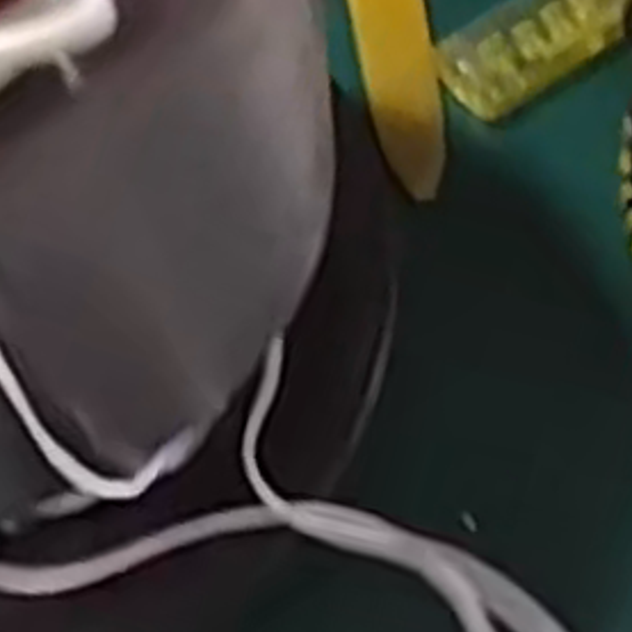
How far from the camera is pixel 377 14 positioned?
377 millimetres

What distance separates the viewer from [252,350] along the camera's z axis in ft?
0.925

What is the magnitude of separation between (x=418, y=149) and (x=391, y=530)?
96 mm

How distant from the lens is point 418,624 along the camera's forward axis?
0.302 meters

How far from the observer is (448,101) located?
0.367m

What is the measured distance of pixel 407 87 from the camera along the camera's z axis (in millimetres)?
367

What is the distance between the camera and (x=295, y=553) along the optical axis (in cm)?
30.9

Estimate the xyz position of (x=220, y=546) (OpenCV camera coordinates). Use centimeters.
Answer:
(-1.9, 4.6, 30.7)

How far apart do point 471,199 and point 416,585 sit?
3.75 inches

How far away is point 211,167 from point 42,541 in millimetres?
93

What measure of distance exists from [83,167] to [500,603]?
12.5cm

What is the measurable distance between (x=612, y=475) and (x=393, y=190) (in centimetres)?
8.3

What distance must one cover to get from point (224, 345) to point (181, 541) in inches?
1.91

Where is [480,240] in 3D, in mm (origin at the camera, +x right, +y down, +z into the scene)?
(37, -17, 349)

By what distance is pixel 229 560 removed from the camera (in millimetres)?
308

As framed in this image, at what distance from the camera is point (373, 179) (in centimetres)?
35.3

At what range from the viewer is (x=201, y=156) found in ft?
0.827

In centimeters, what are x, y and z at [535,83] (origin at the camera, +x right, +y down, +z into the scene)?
(5.3, -5.6, 37.0)
